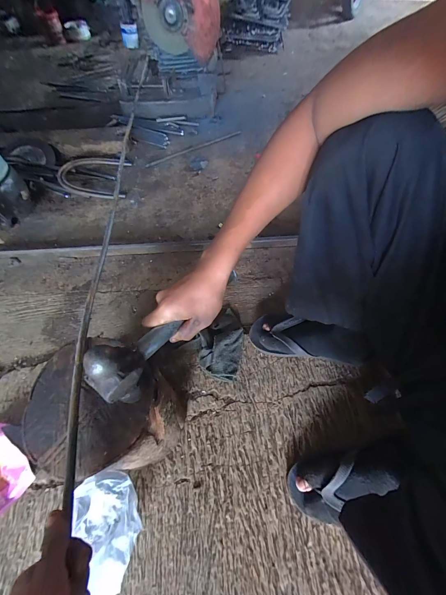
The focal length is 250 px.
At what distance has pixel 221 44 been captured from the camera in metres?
1.46

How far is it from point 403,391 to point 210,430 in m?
0.36

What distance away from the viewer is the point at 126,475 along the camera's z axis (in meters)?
0.46

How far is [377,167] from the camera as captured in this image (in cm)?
24.2

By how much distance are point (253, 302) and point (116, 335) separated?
36.9 centimetres

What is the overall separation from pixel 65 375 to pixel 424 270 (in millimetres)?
508

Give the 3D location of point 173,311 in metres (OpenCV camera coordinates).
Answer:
(-0.064, 0.018, 0.322)

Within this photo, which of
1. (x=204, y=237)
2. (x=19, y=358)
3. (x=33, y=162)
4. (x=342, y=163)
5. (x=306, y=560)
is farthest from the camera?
(x=33, y=162)

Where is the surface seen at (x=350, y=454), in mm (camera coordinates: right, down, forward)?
(236, 292, 464)

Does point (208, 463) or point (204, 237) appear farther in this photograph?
point (204, 237)

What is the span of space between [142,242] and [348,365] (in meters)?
0.66

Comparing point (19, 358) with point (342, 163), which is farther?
point (19, 358)

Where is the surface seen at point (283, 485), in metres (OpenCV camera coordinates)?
(0.115, 0.357, 0.474)

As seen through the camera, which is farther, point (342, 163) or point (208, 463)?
point (208, 463)

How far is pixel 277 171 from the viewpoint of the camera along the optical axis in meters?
0.31

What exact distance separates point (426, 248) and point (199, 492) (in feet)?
1.76

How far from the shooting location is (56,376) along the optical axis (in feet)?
1.27

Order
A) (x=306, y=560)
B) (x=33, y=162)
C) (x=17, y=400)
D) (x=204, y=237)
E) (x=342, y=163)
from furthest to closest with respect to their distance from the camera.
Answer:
(x=33, y=162), (x=204, y=237), (x=17, y=400), (x=306, y=560), (x=342, y=163)

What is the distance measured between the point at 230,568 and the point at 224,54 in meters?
2.21

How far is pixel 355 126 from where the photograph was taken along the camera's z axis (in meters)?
0.25

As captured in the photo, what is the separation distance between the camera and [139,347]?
0.31m

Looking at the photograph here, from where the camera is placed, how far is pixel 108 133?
1082 mm

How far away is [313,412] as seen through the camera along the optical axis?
527 mm
